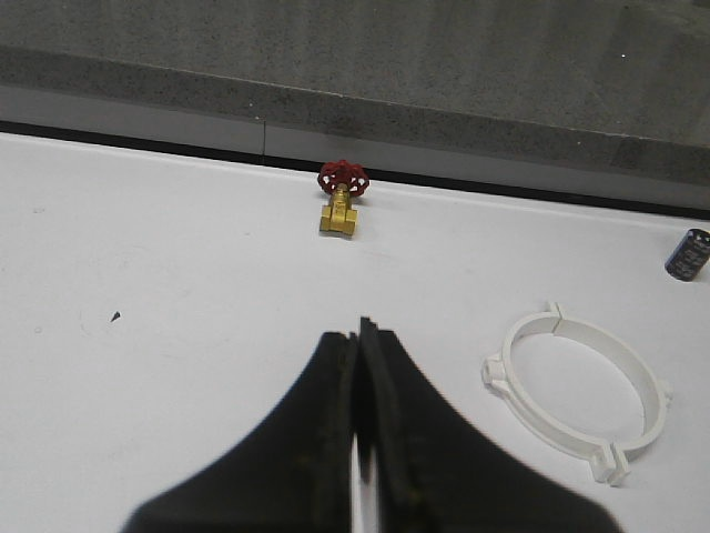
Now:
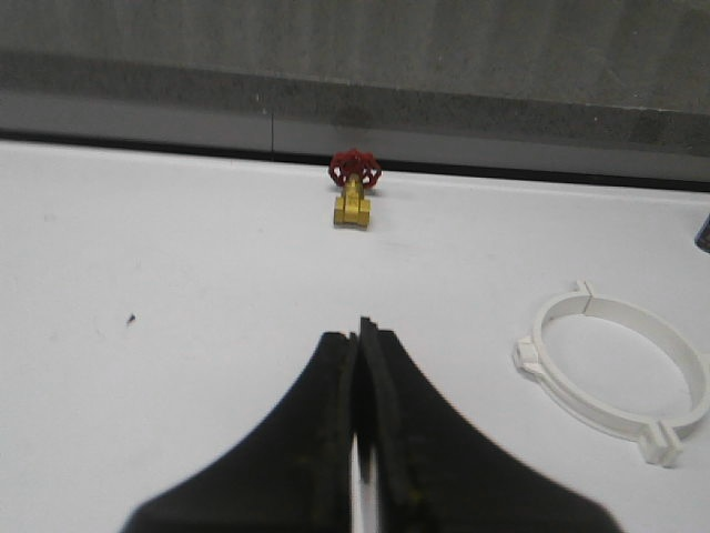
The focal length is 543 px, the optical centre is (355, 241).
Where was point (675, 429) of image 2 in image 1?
[625, 451]
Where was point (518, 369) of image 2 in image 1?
[486, 385]
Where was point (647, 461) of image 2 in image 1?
[596, 479]
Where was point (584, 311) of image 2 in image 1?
[553, 331]
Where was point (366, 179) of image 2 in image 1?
[354, 188]
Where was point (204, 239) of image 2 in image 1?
[192, 242]
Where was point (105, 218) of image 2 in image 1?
[96, 216]
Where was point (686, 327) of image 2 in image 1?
[648, 351]
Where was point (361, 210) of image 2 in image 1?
[347, 219]
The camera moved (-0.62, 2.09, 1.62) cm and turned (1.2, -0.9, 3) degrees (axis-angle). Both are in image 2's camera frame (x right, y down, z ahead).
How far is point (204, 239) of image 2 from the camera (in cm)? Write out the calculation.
Same point in image 1: (192, 242)
Lens distortion: small
Without the rotation = (192, 242) rotated by (-1.2, 0.9, -3) degrees = (202, 262)
Shift in y = 262 - 239 = 23 px
Pixels from centre = 262 - 241 = 21 px
Depth = (focal length · move down - pixels from centre · move ahead) / shift = (543 · 2.09 - 21 · 1.62) / 23 = (1134.87 - 34.02) / 23 = 1100.85 / 23 = 47.9 cm
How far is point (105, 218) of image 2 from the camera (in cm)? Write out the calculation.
Same point in image 1: (96, 216)
Lens distortion: small
Without the rotation = (96, 216) rotated by (-1.2, 0.9, -3) degrees = (106, 241)
Shift in y = 241 - 218 = 23 px
Pixels from centre = 241 - 241 = 0 px
Depth = (focal length · move down - pixels from centre · move ahead) / shift = (543 · 2.09 - 0 · 1.62) / 23 = (1134.87 - 0) / 23 = 1134.87 / 23 = 49.3 cm
